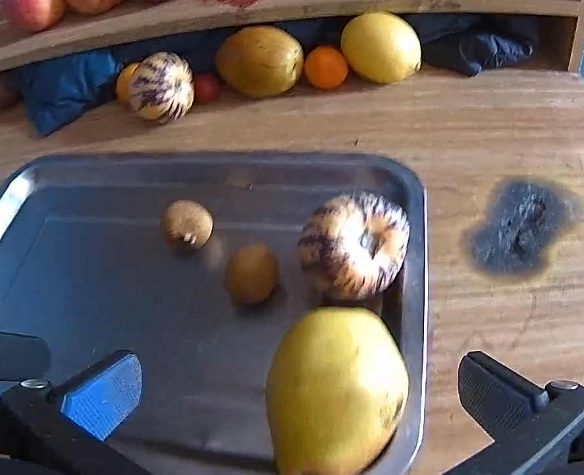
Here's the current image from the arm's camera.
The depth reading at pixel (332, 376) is 6.6 in.
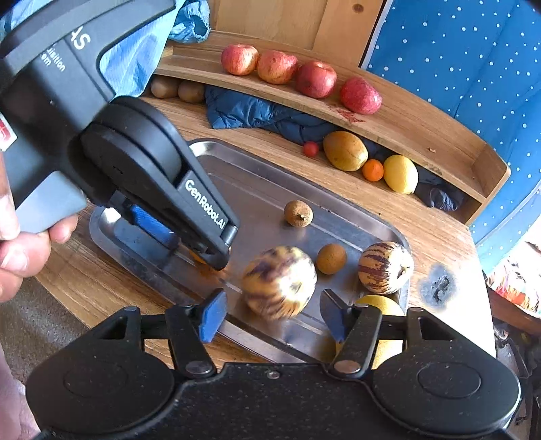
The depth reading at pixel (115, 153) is 2.6 in.
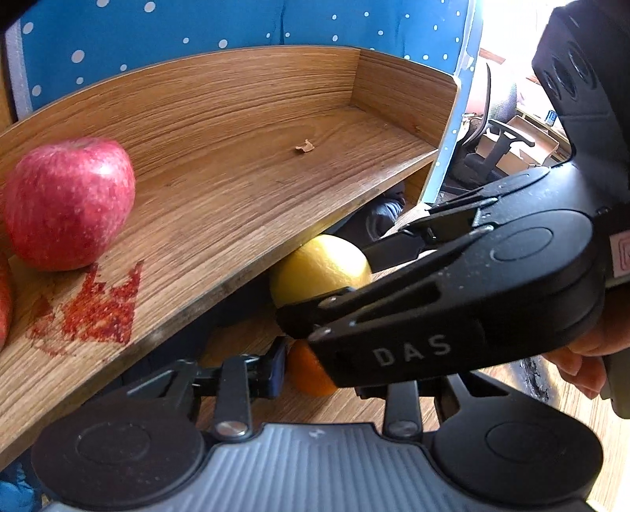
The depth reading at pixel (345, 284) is 5.8 in.
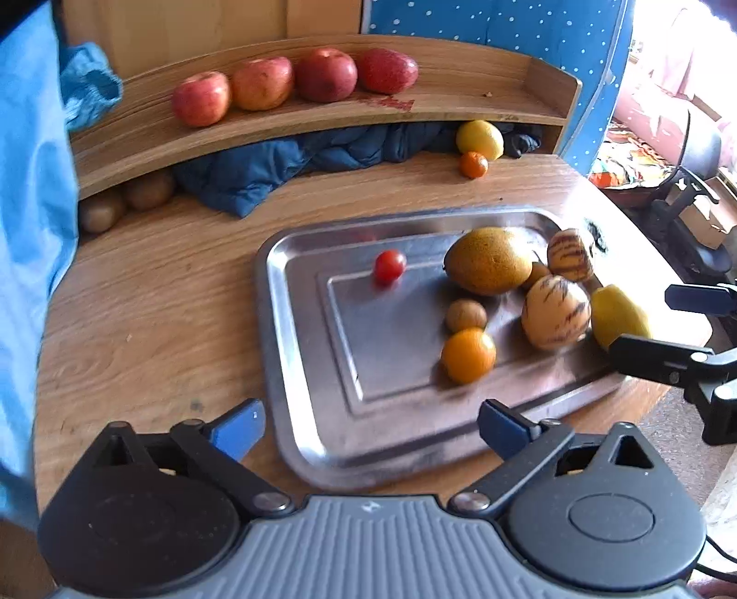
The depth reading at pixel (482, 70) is 15.4 in.
